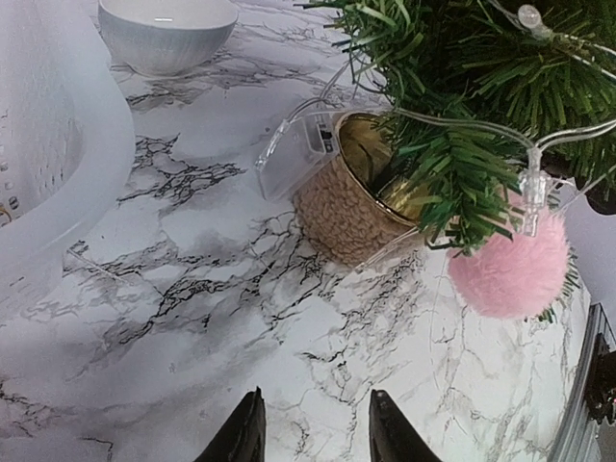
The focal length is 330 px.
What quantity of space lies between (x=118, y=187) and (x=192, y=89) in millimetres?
220

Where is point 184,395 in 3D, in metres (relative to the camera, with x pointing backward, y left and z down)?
(-0.140, 0.064, 0.078)

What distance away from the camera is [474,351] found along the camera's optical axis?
0.25 meters

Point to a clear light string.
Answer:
[532,188]

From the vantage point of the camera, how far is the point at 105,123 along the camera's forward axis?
0.07 metres

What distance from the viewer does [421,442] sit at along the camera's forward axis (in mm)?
61

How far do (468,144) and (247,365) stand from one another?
147 mm

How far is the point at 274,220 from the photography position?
0.722ft

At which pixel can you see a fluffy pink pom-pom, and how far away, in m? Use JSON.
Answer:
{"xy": [507, 272], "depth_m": 0.107}

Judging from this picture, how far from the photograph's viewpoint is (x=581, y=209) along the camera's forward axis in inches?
19.83

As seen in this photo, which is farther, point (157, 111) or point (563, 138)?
point (157, 111)

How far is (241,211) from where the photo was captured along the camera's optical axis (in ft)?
0.69

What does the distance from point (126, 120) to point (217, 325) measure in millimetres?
120

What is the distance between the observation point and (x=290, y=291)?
198mm

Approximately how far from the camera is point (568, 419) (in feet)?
0.88

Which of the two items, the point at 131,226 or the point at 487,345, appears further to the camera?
the point at 487,345

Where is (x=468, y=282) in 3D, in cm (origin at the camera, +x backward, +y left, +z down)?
(-12.0, -6.2, 1.8)

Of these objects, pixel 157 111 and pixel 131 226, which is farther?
pixel 157 111

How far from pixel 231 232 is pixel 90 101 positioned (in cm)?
12.9
